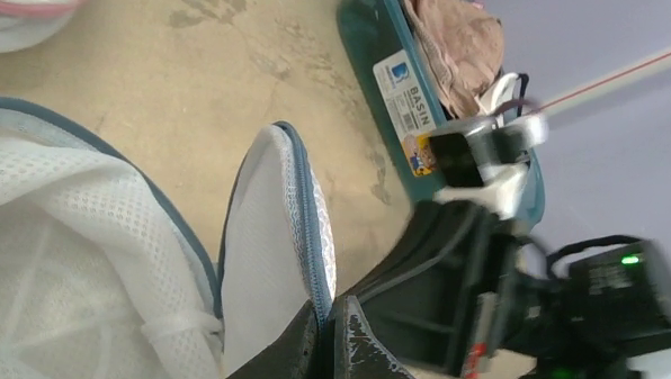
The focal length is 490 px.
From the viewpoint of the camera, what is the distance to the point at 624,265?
0.264 meters

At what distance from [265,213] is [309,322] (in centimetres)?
6.2

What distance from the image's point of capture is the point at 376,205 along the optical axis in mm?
492

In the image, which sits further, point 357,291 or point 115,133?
point 115,133

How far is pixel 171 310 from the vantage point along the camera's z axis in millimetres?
248

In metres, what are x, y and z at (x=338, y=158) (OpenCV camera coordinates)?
(0.003, -0.029, 0.468)

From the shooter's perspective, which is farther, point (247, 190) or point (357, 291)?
point (357, 291)

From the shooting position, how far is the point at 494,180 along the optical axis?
0.946 feet

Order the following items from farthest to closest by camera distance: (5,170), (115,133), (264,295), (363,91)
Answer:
(363,91) > (115,133) > (5,170) > (264,295)

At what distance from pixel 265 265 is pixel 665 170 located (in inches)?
27.33

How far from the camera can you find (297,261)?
14.3cm

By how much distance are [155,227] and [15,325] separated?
0.081 metres

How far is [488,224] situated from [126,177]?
0.190 m

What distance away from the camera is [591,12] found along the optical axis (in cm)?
74.0

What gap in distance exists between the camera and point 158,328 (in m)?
0.249

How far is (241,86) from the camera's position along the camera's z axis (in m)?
0.401

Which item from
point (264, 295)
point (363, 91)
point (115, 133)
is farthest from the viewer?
point (363, 91)

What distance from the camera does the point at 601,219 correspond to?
70.9 cm

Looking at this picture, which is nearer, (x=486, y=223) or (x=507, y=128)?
(x=486, y=223)

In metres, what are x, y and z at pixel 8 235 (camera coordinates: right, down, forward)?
(-0.159, 0.023, 0.240)

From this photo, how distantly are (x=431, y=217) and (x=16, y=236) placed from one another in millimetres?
221

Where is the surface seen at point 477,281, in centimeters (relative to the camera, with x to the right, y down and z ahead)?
(7.7, 5.0, 25.5)

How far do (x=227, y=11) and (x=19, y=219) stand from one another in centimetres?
24.6
